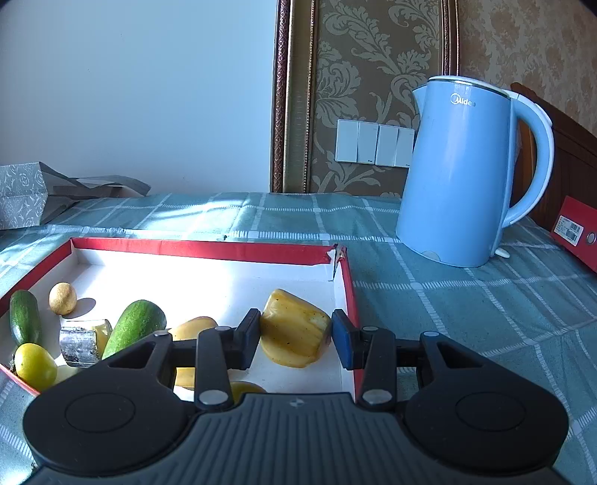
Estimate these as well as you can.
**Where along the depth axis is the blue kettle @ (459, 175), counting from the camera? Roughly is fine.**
28 centimetres

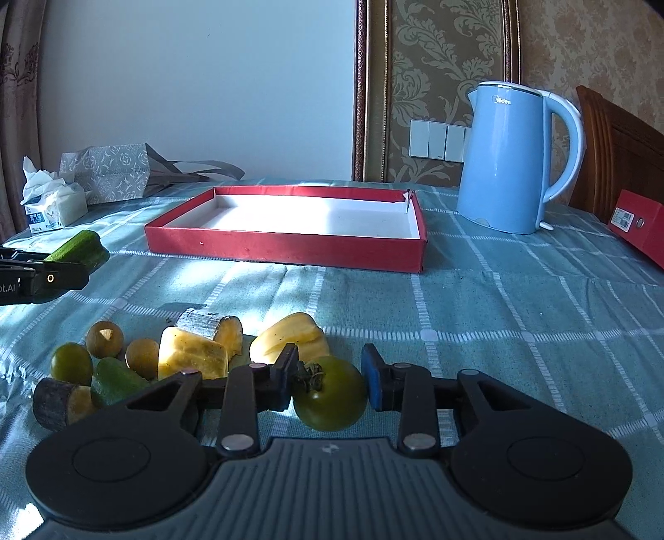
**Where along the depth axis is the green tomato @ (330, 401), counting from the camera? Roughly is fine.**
11 centimetres

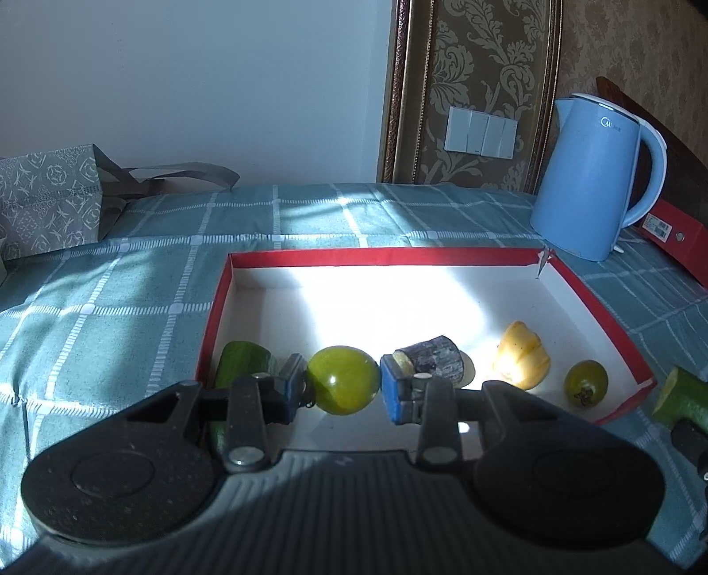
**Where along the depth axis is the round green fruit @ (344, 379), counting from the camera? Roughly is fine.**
13 centimetres

